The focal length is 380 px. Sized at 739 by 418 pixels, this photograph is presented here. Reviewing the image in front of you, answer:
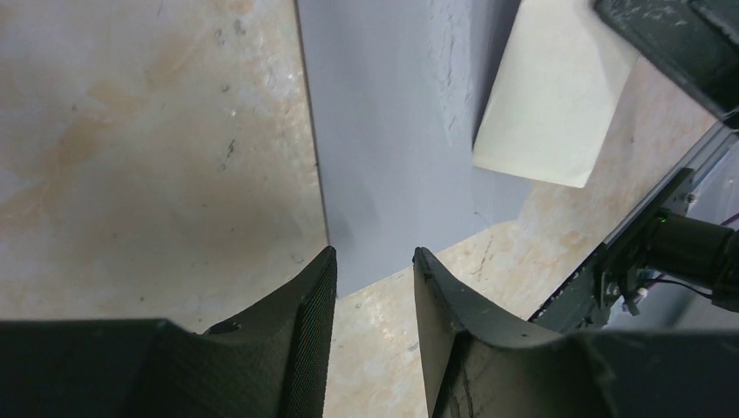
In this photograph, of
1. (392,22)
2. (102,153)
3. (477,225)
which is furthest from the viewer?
(477,225)

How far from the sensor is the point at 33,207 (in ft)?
0.334

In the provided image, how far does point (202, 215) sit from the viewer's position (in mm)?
129

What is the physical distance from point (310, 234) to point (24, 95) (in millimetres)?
97

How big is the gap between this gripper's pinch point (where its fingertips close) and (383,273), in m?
0.043

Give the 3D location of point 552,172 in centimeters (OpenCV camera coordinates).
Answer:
(9.3, -1.9, 19.8)

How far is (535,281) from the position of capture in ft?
0.963

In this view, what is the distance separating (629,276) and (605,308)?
41 millimetres

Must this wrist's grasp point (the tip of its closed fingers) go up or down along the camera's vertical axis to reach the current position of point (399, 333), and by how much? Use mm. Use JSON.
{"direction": "down", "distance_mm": 51}

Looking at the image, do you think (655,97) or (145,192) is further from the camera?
(655,97)

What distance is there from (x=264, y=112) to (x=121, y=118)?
0.043 meters

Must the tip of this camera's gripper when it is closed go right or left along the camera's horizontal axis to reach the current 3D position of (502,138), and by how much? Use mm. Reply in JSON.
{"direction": "right", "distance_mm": 67}

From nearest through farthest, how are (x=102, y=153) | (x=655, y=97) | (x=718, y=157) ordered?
(x=102, y=153) → (x=655, y=97) → (x=718, y=157)

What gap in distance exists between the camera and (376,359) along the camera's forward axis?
0.207m

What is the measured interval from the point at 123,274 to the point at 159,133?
47mm

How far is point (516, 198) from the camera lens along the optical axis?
0.242 m

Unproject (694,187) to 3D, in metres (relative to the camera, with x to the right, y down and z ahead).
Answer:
(0.398, -0.027, 0.465)

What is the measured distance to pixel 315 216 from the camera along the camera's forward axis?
0.156 meters

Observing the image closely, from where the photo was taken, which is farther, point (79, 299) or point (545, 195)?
point (545, 195)

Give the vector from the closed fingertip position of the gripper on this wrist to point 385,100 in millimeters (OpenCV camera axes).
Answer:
(4, -65, 11)

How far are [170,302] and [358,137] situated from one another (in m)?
0.094

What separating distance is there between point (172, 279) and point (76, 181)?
0.043 meters

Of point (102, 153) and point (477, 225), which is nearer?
point (102, 153)

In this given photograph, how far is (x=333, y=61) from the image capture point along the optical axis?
14.1cm

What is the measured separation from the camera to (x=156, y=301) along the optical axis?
0.129 meters

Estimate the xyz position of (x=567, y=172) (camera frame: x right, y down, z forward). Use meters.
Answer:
(0.101, -0.019, 0.198)

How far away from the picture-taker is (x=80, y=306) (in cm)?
11.5
